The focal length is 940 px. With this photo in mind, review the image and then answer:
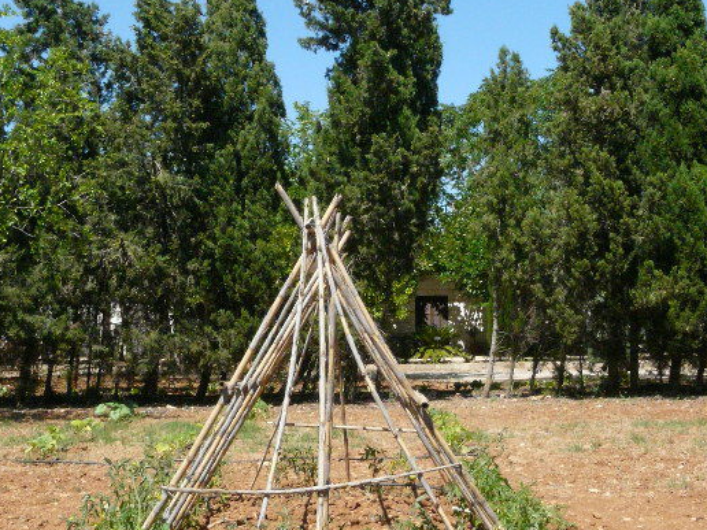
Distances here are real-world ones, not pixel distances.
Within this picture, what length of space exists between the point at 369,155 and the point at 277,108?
219 inches

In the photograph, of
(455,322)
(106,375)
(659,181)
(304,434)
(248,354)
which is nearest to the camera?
(248,354)

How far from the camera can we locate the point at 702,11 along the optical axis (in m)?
17.5

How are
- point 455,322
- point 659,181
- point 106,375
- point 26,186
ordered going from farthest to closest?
point 455,322
point 106,375
point 659,181
point 26,186

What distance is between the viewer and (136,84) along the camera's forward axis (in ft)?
59.2

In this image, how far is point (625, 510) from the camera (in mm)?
7589

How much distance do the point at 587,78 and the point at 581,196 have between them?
7.45ft

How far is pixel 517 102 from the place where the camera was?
1777 cm

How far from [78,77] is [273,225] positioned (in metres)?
5.19

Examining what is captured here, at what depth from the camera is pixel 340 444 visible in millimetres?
9665

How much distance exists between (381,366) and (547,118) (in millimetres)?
21535

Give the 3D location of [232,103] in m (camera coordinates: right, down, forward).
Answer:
(-2.38, -3.18, 18.34)

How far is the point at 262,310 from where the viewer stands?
17.4 m

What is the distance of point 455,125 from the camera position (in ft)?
89.9

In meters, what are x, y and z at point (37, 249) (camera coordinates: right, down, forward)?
(-5.46, -0.27, 16.32)

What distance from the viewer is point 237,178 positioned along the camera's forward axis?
18.1 metres

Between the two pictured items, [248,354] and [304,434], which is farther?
[304,434]

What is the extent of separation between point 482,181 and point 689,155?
383 centimetres

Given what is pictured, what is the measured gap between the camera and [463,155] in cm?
2615

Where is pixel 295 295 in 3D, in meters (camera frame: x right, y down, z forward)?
(-0.38, 0.19, 6.14)

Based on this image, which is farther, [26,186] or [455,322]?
[455,322]

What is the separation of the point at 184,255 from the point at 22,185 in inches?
165

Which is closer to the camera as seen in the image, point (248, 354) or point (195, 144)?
point (248, 354)
